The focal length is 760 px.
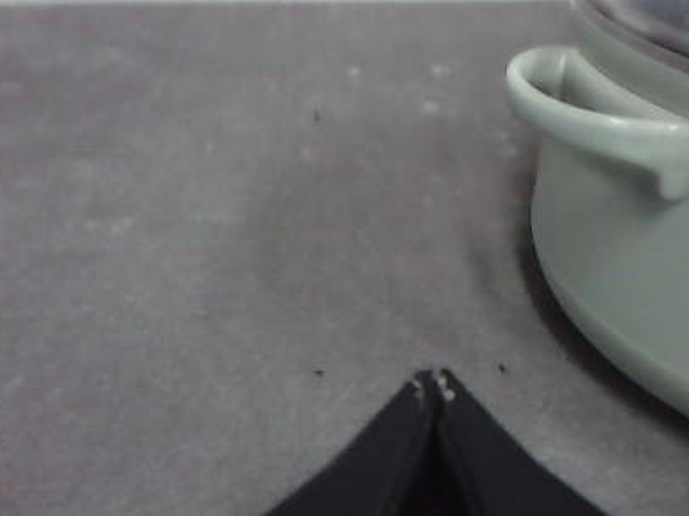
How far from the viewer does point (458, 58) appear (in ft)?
1.945

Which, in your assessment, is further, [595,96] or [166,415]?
[166,415]

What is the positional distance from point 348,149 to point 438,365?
0.197 meters

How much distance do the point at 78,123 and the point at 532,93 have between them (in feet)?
1.185

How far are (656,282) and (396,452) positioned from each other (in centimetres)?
16.9

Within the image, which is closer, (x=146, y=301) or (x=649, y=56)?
(x=649, y=56)

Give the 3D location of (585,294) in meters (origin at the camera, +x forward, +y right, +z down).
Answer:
(0.275, 0.089, 0.014)

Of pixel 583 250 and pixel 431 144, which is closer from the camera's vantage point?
pixel 583 250

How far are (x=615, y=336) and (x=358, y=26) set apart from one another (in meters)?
0.468

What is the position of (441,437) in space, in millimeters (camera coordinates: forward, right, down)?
(106, 13, 25)

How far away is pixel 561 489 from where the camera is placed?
88 mm

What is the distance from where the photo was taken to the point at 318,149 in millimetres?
468

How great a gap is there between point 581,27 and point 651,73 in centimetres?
4.5

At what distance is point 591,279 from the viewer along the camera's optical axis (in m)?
0.269

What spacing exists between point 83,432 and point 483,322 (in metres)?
0.160

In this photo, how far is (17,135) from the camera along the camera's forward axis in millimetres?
495

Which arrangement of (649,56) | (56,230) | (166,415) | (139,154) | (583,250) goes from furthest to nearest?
(139,154) → (56,230) → (166,415) → (583,250) → (649,56)

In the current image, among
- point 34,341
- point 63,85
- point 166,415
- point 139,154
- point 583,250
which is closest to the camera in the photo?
point 583,250

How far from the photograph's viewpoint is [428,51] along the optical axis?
1.987 feet

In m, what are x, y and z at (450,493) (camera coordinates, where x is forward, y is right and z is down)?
(0.102, 0.014, 0.031)

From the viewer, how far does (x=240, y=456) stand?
0.902 ft

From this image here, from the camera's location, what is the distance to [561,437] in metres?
0.272

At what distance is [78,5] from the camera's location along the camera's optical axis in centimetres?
72.7
